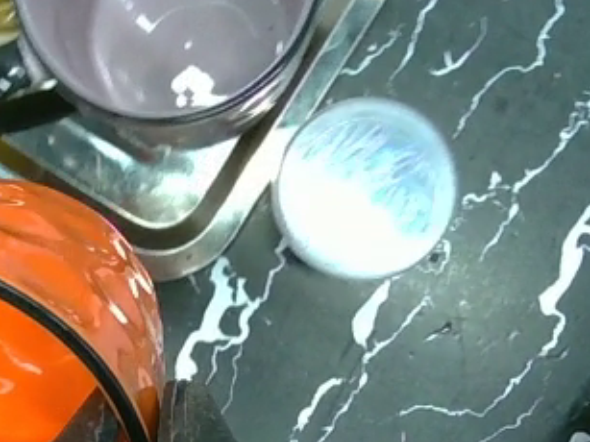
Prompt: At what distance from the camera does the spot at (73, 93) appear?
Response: Roughly 21.5 cm.

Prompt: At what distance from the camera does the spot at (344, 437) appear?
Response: Roughly 30.4 cm.

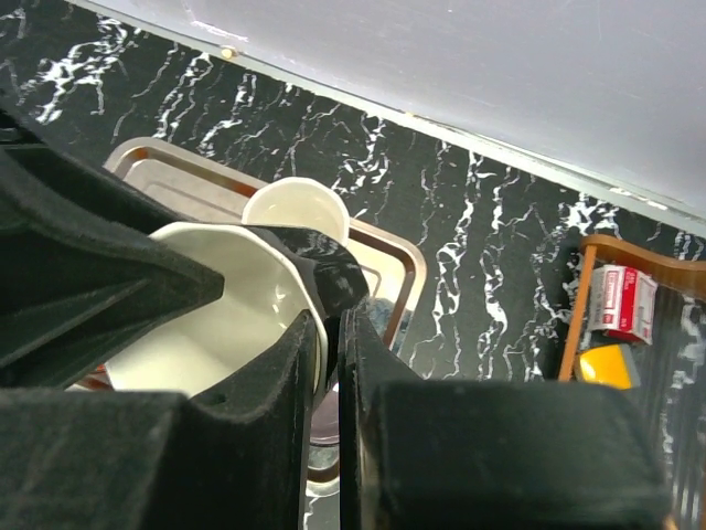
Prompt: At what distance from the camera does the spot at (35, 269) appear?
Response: Roughly 11.3 cm.

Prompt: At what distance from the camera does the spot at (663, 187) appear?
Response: Roughly 51.7 cm.

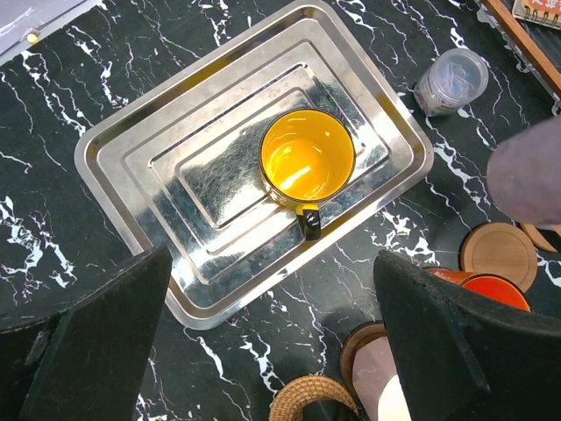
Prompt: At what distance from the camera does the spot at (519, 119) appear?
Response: Roughly 41.7 cm.

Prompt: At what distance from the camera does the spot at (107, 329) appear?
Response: Roughly 9.6 cm.

